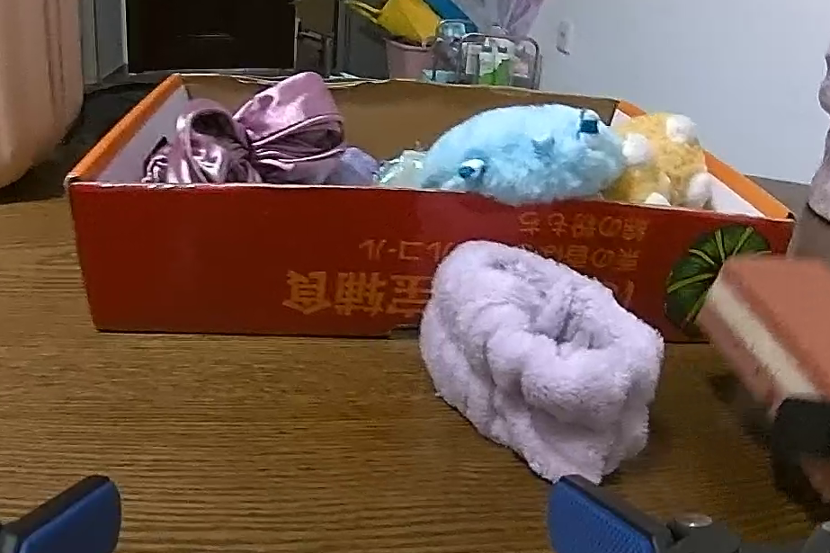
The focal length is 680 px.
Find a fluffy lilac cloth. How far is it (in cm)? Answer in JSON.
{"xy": [527, 343], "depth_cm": 20.2}
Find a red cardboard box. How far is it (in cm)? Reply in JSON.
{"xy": [237, 257], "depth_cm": 26.7}
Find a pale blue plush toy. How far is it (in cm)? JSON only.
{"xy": [517, 156], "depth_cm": 23.9}
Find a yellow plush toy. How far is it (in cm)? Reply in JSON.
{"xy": [662, 172], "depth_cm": 29.9}
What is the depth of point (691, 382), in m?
0.27
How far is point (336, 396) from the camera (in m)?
0.26
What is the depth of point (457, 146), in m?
0.25
